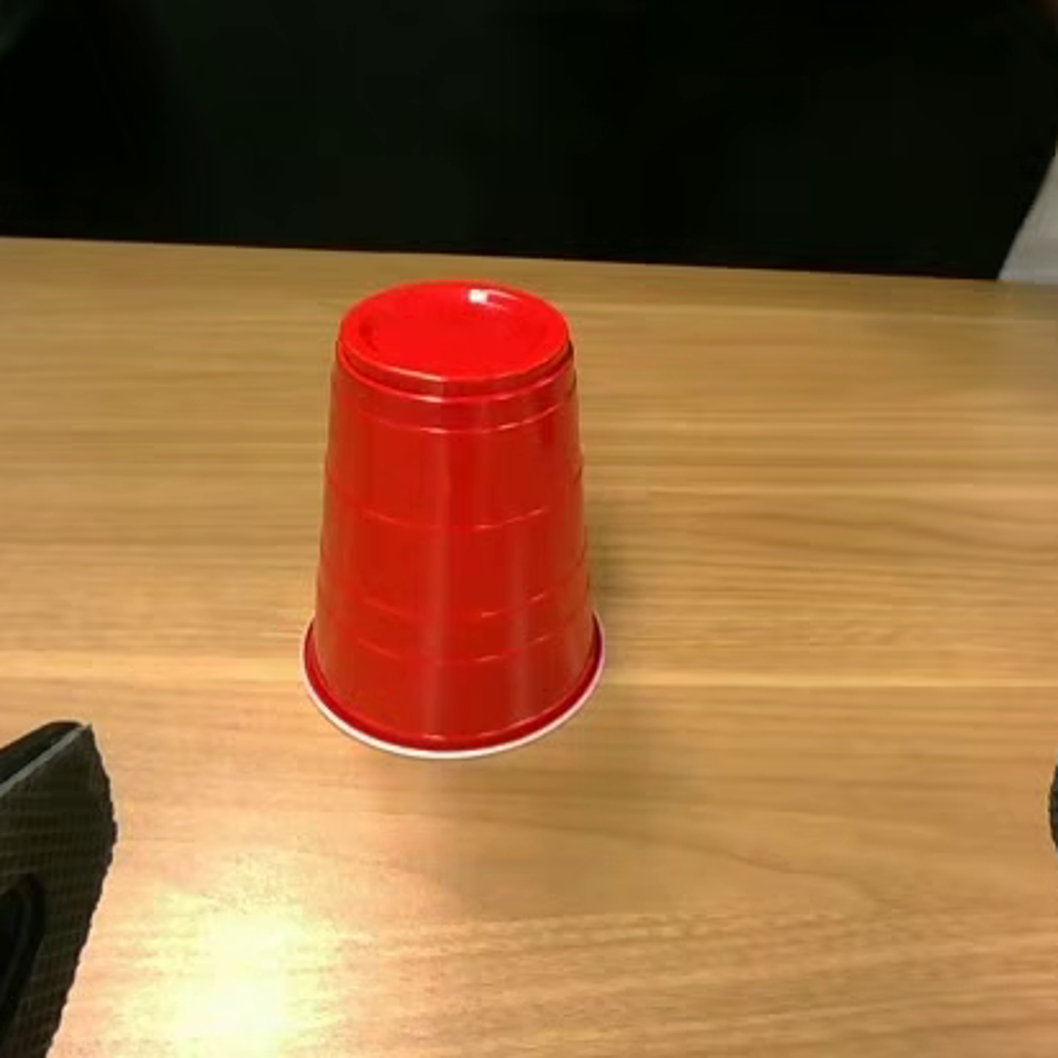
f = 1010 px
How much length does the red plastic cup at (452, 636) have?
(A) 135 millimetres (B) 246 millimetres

(A)

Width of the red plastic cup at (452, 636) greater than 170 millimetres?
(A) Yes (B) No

(B)

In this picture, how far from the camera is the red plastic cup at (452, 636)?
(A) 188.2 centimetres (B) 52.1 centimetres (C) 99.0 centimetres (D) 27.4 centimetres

(D)

